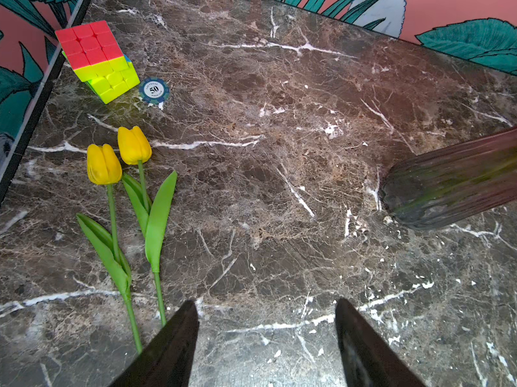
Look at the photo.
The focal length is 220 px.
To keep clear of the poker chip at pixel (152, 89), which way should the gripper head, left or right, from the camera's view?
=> Right.
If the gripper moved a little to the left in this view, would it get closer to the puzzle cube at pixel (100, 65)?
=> Yes.
